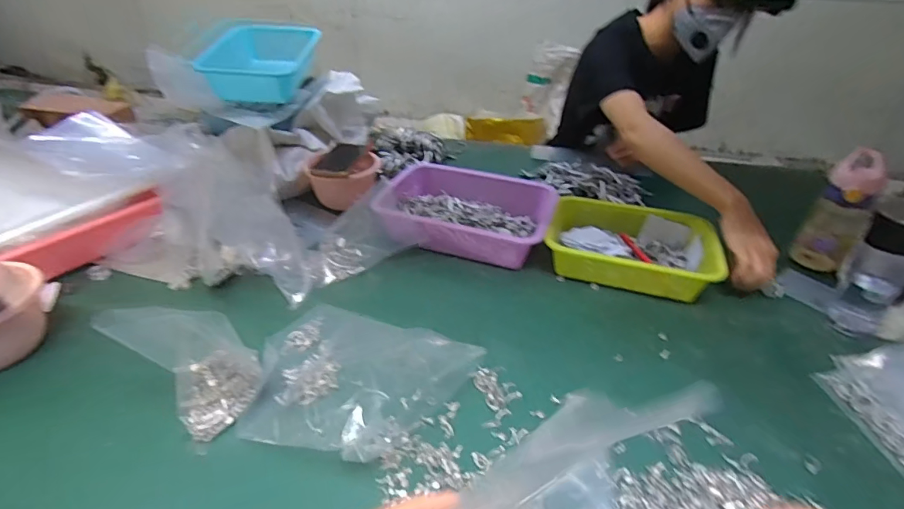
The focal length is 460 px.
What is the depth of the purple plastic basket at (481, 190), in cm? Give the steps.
Edge pixels: (376, 196), (545, 234)
Physical size ≈ 32.8 cm
Size in pixels = √((545 - 376)² + (234 - 196)²) = 173 px
Depth = focal length × physical size / size in pixels = 460 × 32.8 / 173 = 87.2 cm
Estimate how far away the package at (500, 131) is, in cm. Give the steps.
Edge pixels: (465, 131), (545, 132)
Physical size ≈ 30.9 cm
Size in pixels = √((545 - 465)² + (132 - 131)²) = 80 px
Depth = focal length × physical size / size in pixels = 460 × 30.9 / 80 = 177.7 cm
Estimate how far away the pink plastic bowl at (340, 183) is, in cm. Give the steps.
Edge pixels: (304, 169), (379, 169)
Physical size ≈ 15.4 cm
Size in pixels = 379 - 304 = 75 px
Depth = focal length × physical size / size in pixels = 460 × 15.4 / 75 = 94.5 cm
